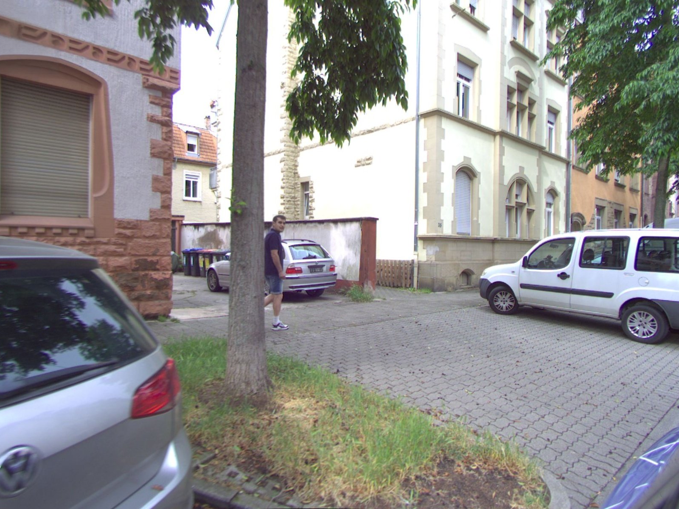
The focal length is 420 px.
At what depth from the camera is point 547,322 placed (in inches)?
329

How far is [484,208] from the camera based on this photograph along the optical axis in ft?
49.0

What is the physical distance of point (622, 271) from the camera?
7.37m

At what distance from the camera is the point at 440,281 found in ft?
42.7

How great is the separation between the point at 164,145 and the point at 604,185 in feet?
79.8

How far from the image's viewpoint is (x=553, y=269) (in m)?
8.33

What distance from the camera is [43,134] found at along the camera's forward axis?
20.2 feet

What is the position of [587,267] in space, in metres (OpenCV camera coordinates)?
(4.42, 0.23, 7.81)

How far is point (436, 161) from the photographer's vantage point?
1296 centimetres

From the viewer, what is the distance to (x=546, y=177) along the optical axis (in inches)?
728

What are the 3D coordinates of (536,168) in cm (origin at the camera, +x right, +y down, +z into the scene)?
(783, -330, 1729)

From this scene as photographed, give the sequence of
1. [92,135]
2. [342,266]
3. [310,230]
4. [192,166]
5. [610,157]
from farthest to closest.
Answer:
[192,166] > [610,157] > [310,230] > [342,266] > [92,135]

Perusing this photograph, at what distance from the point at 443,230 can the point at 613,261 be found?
5214 mm

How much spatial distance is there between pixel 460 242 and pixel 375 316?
22.0 feet

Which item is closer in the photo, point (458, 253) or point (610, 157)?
point (458, 253)

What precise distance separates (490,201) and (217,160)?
13.9 metres

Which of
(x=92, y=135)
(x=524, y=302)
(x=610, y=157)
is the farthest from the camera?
(x=610, y=157)

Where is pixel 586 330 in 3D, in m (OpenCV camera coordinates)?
(4.39, 1.30, 7.80)

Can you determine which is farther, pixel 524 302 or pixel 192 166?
pixel 192 166

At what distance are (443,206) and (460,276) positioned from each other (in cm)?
236

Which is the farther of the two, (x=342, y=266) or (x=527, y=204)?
(x=527, y=204)

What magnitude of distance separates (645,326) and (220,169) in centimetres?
1917

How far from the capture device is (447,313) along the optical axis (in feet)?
29.1
